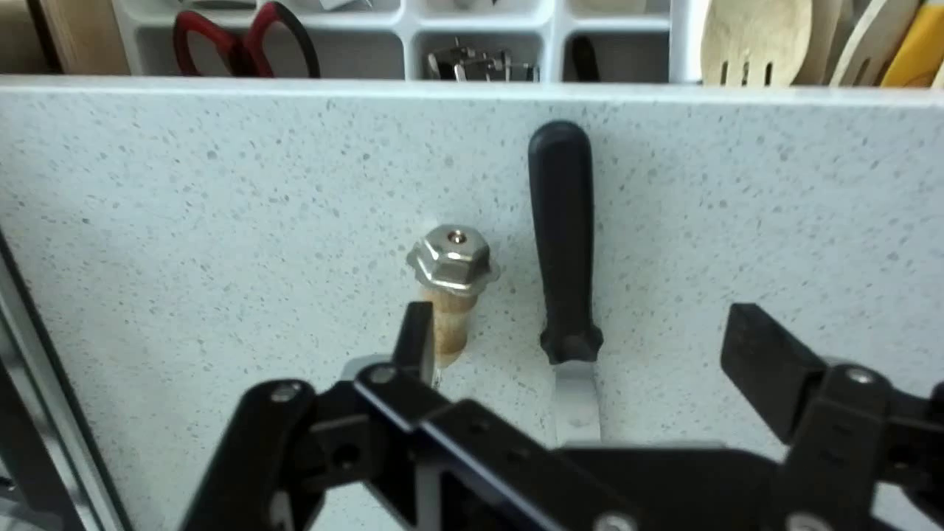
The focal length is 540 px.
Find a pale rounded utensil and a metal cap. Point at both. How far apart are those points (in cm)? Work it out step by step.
Pale rounded utensil: pixel (755, 41), depth ≈ 31.7 cm
Metal cap: pixel (450, 260), depth ≈ 25.3 cm
Difference in the image plane ≈ 21.8 cm
Depth difference = 31.7 − 25.3 = 6.4 cm
Distance = √(difference in the image plane² + depth difference²) = √(21.8² + 6.4²) = 22.7 cm
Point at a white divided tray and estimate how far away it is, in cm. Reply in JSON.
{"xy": [375, 43], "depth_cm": 35.6}
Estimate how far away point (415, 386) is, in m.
0.113
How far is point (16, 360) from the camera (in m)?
0.313
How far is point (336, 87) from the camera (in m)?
0.259
